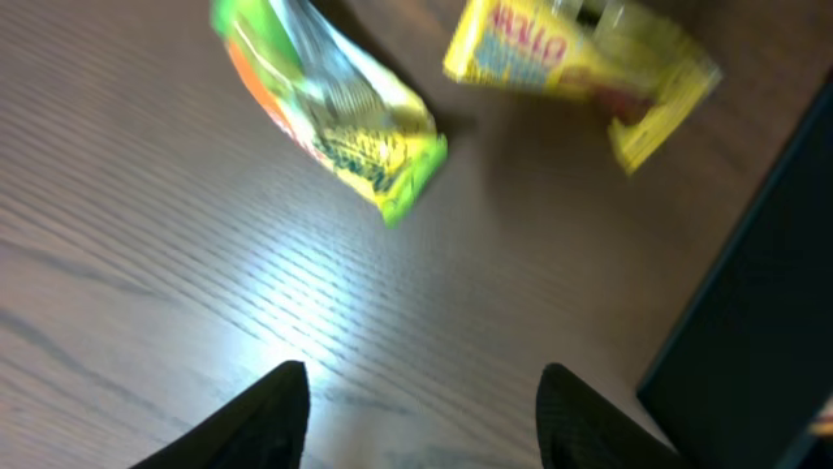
Query: In a left-to-right scan of the image, is the yellow packet at pixel <596, 51> met before or after the midpoint? Format: JSON
Result: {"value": "after"}
Query: If the picture were rotated 90 degrees to the right, would the green packet at pixel <333, 98> sit below or above the yellow packet at pixel <596, 51>? Format: JSON
Result: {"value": "above"}
